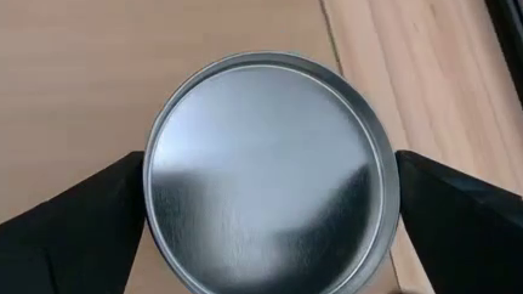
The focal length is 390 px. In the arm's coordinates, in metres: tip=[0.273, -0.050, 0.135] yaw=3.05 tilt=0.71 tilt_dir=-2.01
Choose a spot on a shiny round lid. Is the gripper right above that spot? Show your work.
Shiny round lid: pixel (272, 198)
Spot straight below the gripper: (276, 165)
Offset right in the image: about -0.004 m
Offset up in the image: about -0.008 m
Image right, in the arm's axes = (cos(yaw), sin(yaw)) = (cos(3.05), sin(3.05)) = (-0.996, 0.091)
Image up, in the arm's axes = (-sin(yaw), cos(yaw)) = (-0.091, -0.996)
Move = offset right * image right + offset up * image up = -0.004 * (-0.996, 0.091) + (-0.008) * (-0.091, -0.996) = (0.005, 0.008) m
New position = tip + move = (0.273, -0.050) + (0.005, 0.008) = (0.278, -0.042) m
Distance to move = sqrt(0.005^2 + 0.008^2) = 0.009 m
Lined up (within 0.02 m)? 0.009 < 0.02, so yes
